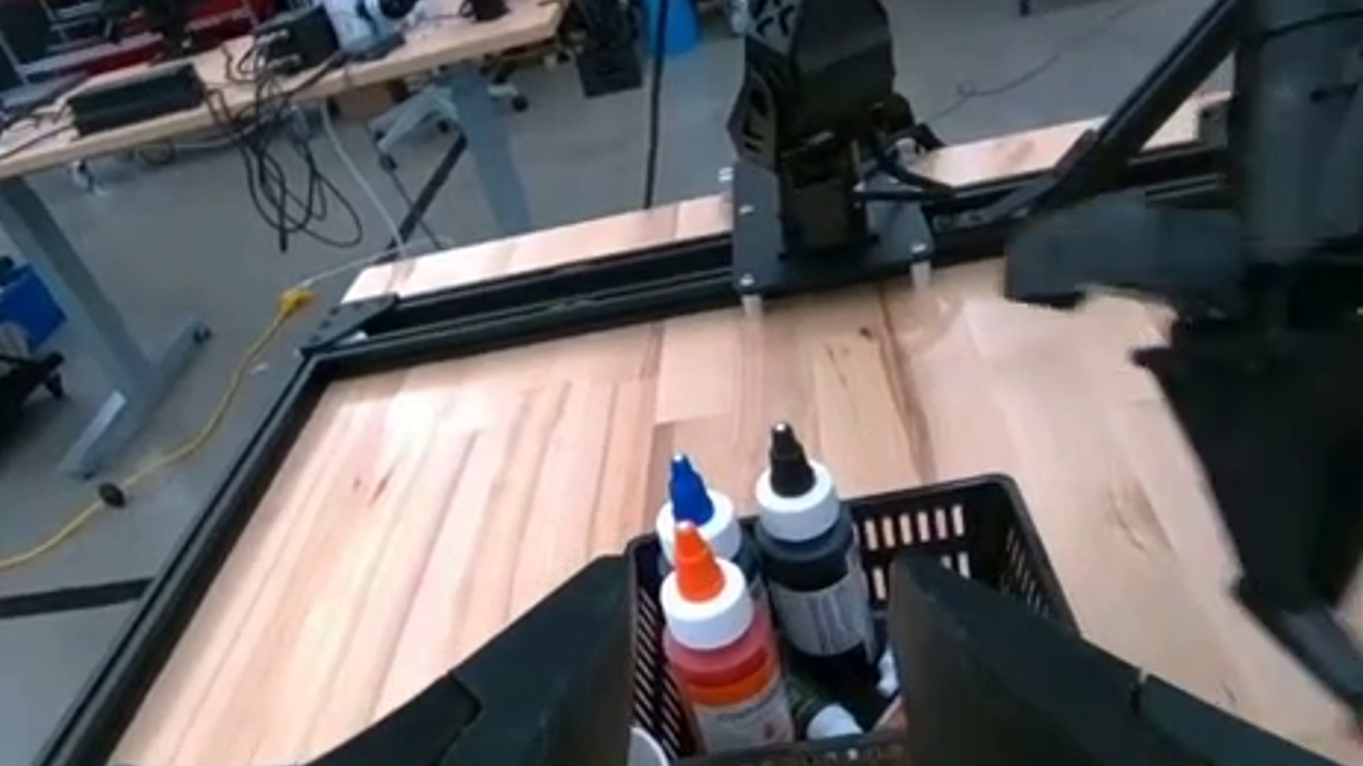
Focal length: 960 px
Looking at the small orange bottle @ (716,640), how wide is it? 3 centimetres
